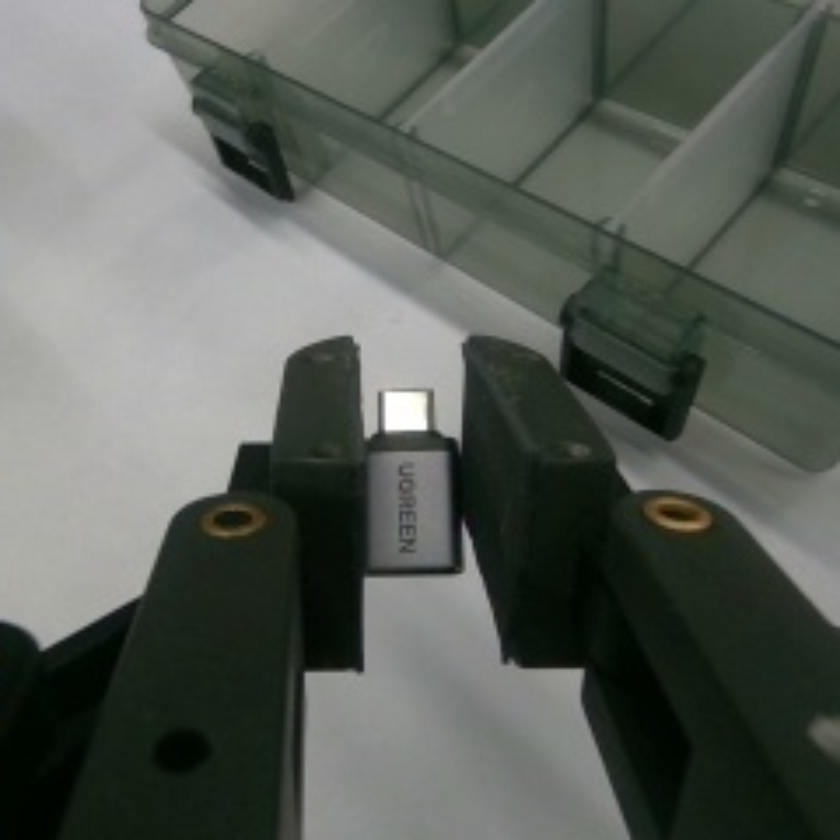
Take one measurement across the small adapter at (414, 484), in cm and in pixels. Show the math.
Actual size ≈ 2.3 cm
Edge pixels: (414, 390), (414, 572)
Apparent size = 572 - 390 = 182 px
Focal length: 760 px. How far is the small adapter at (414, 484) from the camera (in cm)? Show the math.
Depth = focal length · actual size / apparent size = 760 · 2.3 / 182 = 9.6 cm
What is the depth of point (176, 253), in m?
0.211
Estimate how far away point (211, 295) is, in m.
0.200
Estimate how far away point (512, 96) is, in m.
0.169
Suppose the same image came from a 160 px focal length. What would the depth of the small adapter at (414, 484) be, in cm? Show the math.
Depth = focal length · actual size / apparent size = 160 · 2.3 / 182 = 2.0 cm
